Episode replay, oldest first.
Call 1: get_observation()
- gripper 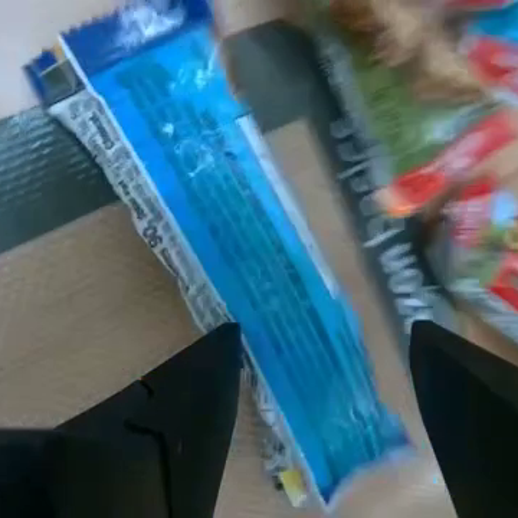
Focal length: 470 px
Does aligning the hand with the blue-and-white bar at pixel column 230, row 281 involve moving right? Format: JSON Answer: {"answer": false}
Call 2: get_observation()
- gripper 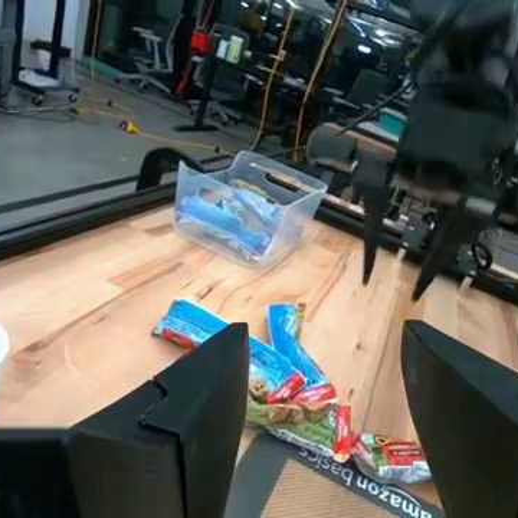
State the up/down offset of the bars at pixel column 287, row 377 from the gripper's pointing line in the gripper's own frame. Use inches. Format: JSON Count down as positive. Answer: {"down_in": 5.5}
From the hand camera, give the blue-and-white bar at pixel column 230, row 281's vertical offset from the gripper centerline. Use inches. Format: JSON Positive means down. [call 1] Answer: {"down_in": -0.7}
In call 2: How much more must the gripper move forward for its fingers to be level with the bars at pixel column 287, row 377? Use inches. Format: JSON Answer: {"answer_in": 7.7}
